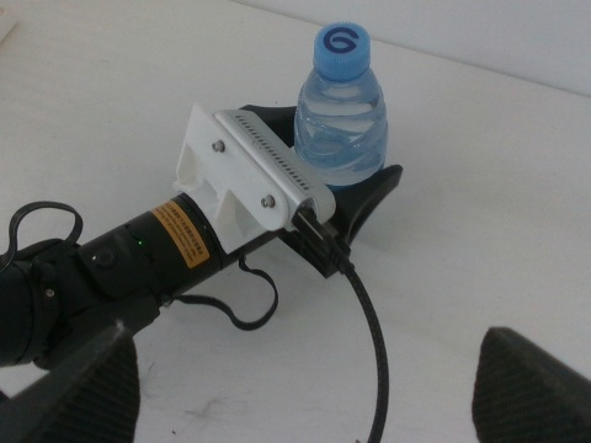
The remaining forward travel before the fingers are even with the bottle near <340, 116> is 24.2 centimeters.
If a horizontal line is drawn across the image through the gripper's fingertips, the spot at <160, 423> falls below it.
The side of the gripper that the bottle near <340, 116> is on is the right.
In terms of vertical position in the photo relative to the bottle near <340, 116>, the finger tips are further down.
